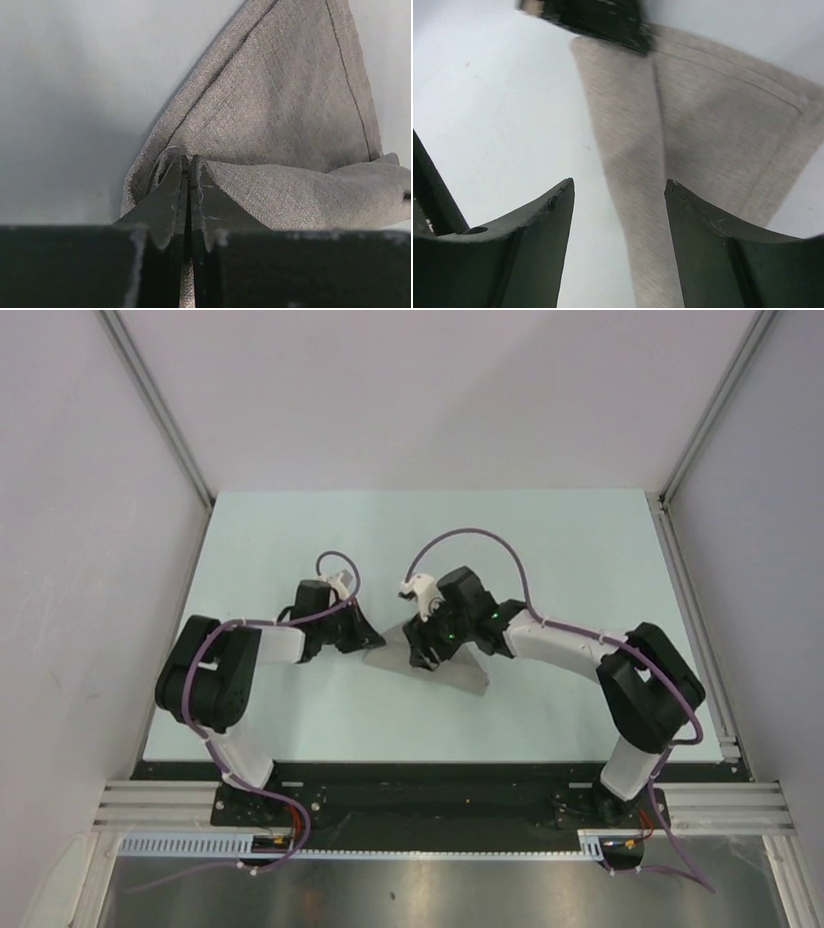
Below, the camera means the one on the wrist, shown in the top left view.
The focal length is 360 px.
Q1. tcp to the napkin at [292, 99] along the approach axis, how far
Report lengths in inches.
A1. approximately 2.0 inches

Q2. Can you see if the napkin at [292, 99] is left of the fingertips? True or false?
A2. false

